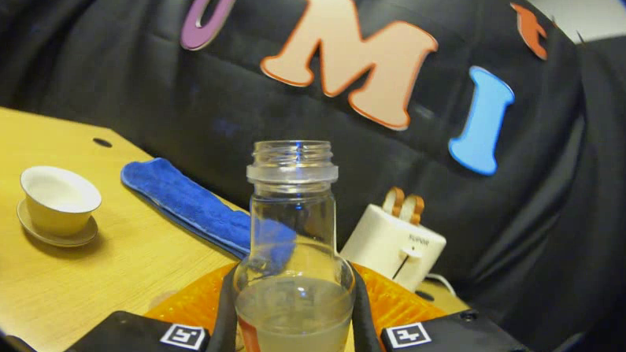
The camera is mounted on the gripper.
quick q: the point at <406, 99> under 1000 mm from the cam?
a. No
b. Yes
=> b.
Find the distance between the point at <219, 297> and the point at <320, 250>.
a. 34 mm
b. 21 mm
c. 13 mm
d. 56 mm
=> d.
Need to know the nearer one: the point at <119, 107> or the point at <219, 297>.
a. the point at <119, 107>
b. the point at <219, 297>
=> b.
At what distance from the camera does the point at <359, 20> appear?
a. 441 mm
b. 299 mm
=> a.
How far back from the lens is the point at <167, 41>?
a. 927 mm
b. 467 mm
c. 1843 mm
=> b.
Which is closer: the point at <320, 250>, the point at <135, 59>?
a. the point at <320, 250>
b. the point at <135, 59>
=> a.
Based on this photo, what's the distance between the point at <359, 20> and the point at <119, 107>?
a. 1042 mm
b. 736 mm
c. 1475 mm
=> b.
